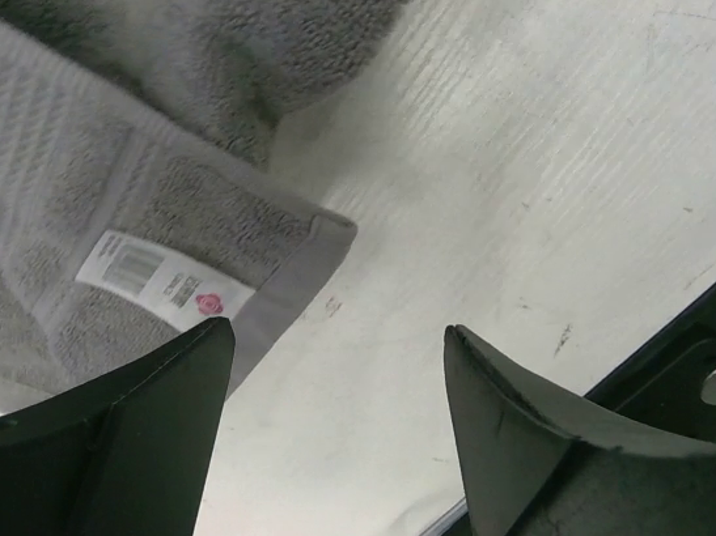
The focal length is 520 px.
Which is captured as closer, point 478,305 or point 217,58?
point 217,58

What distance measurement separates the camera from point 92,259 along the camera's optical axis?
16.5cm

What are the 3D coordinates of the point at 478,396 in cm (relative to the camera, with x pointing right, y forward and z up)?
(2.5, 10.8, -2.7)

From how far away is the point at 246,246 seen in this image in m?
0.16

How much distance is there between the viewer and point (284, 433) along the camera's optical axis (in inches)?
9.72

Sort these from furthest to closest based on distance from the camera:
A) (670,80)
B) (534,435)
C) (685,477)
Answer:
(670,80) > (534,435) > (685,477)

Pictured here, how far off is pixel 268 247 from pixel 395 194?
0.05 meters

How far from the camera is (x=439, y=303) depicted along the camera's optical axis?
21.2 cm

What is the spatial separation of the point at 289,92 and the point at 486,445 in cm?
11.5

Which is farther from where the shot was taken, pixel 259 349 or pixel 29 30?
pixel 259 349

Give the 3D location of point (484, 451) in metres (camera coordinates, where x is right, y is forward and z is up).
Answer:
(0.025, 0.103, -0.037)

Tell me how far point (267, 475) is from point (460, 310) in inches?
5.31

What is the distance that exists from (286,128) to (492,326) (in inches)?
4.75

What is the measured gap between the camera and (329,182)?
17.8cm

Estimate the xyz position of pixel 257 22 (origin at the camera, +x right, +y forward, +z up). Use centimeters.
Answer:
(-2.8, 14.5, 6.9)

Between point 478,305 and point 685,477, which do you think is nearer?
point 685,477

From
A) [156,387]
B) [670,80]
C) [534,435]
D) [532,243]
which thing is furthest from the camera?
[532,243]

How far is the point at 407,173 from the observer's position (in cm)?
17.9

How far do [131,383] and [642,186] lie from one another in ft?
0.60

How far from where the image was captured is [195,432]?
0.12 m

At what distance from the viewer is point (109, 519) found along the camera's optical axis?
77 millimetres

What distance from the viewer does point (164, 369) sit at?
0.10 meters
